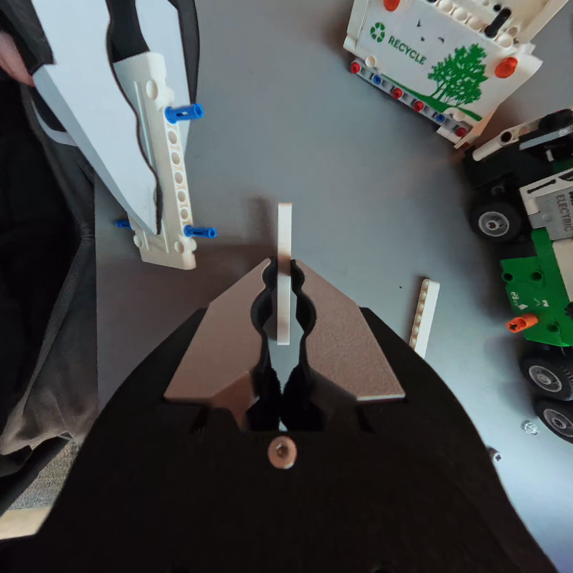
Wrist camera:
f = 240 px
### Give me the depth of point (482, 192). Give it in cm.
Point (482, 192) is at a depth of 17.0 centimetres.

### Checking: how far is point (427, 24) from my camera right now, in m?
Seen from the camera, point (427, 24) lies at a depth of 0.119 metres.

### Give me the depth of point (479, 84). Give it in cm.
From the viewpoint of this photo, point (479, 84) is 12.9 centimetres away.

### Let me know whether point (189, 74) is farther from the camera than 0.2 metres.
no

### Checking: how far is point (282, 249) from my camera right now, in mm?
From where the picture was taken, point (282, 249) is about 142 millimetres away.

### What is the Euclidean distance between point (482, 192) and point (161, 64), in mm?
In the real scene, point (482, 192) and point (161, 64) are separated by 204 millimetres, point to point.

